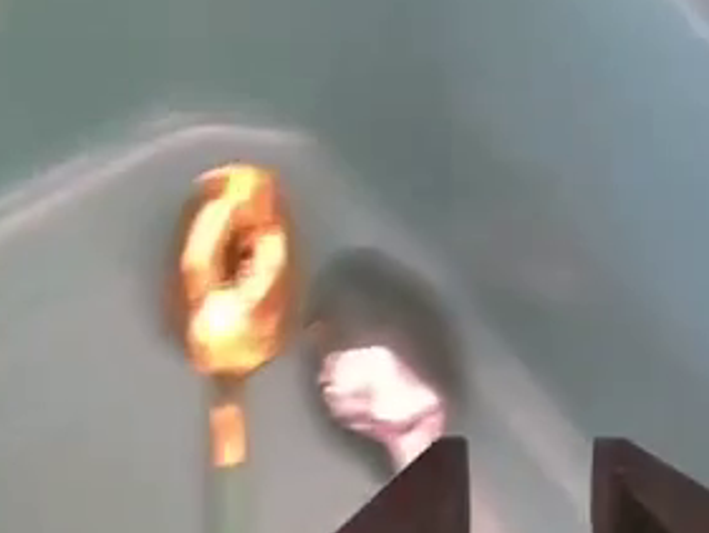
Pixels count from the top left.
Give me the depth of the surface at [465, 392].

It's about 22.4 centimetres away.

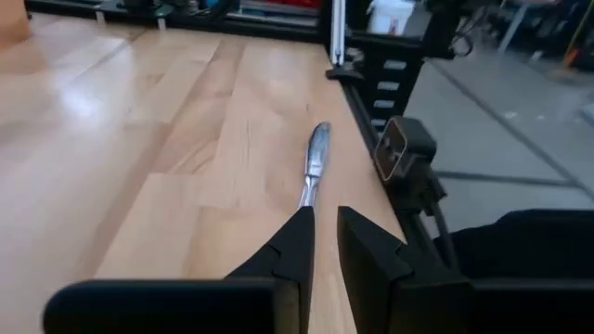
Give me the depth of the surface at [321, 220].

It's about 22.6 centimetres away.

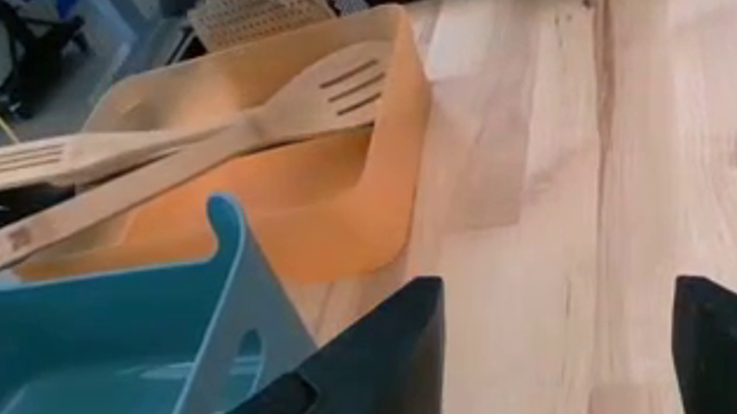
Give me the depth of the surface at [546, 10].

It's about 55.9 centimetres away.

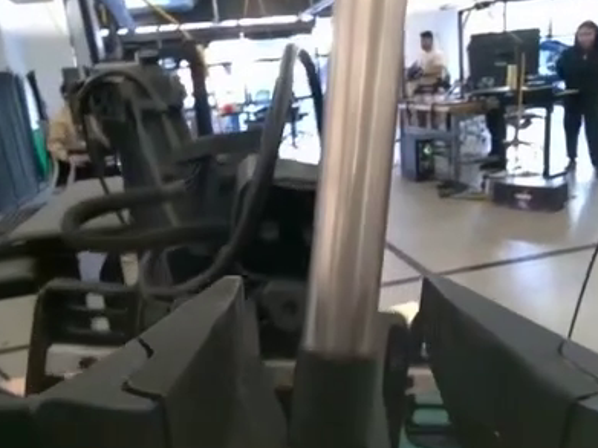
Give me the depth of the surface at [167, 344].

It's about 7.2 centimetres away.

